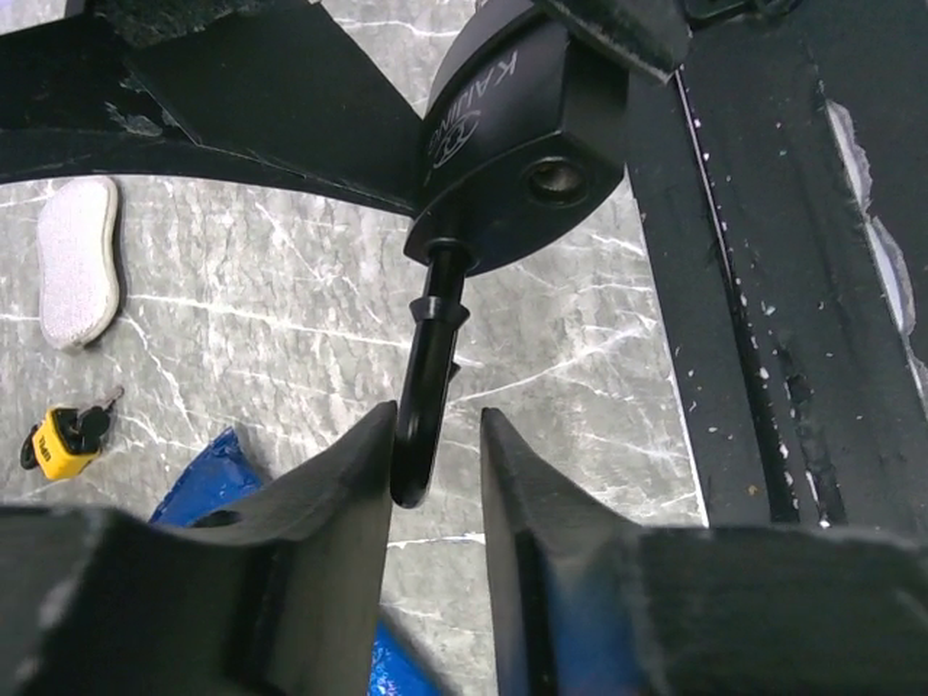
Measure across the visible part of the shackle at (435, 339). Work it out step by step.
Actual size ≈ 5.7 cm
Opposite edges: (416, 505), (447, 240)
Apparent size = √((447 - 416)² + (505 - 240)²) = 267 px
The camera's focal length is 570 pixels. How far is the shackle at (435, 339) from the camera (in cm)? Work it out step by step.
Distance from the camera = focal length · actual size / apparent size = 570 · 5.7 / 267 = 12.2 cm
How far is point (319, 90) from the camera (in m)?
0.129
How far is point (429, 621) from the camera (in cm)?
32.6
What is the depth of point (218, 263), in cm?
43.3
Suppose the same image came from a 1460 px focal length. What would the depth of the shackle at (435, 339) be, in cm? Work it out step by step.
Distance from the camera = focal length · actual size / apparent size = 1460 · 5.7 / 267 = 31.2 cm
